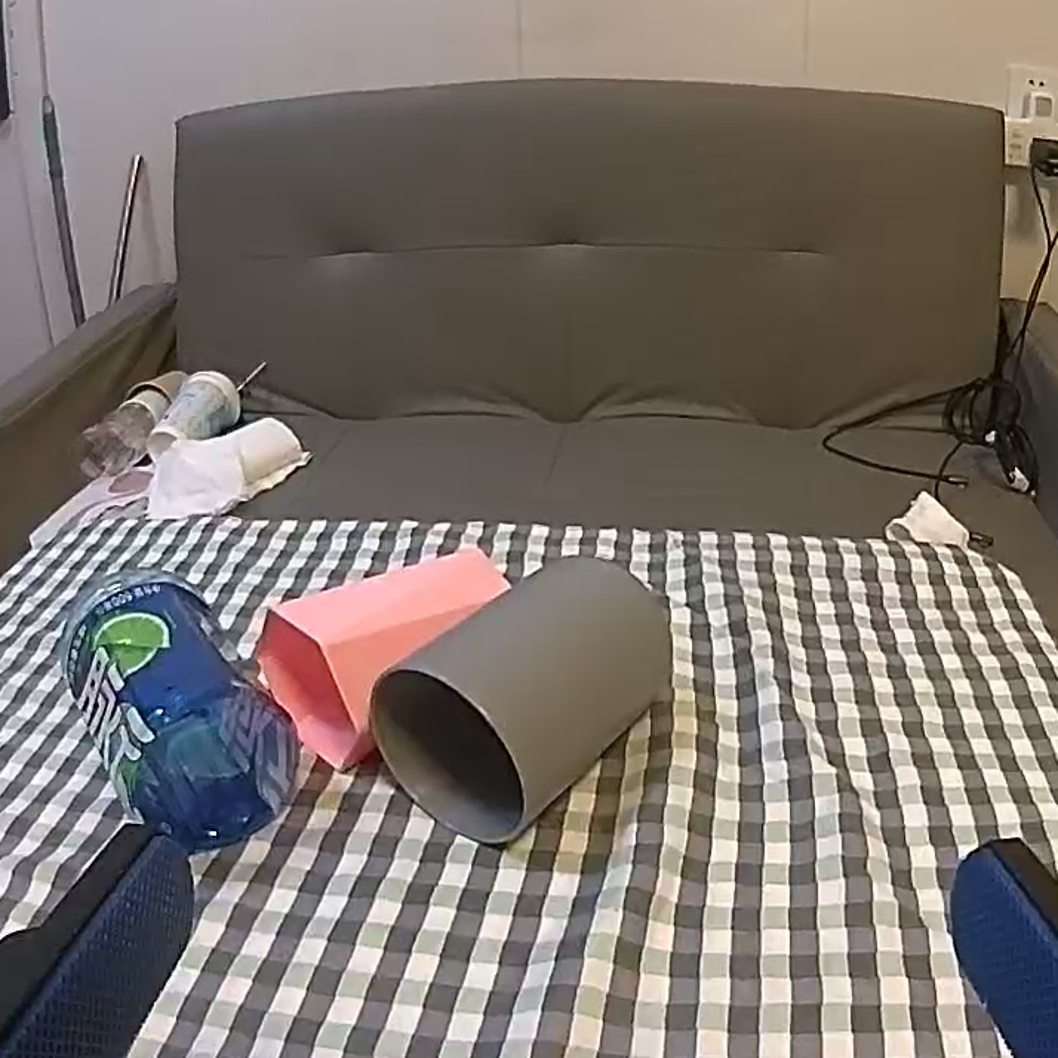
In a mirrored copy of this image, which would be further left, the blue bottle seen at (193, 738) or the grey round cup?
the grey round cup
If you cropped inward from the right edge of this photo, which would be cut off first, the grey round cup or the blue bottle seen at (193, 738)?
the grey round cup
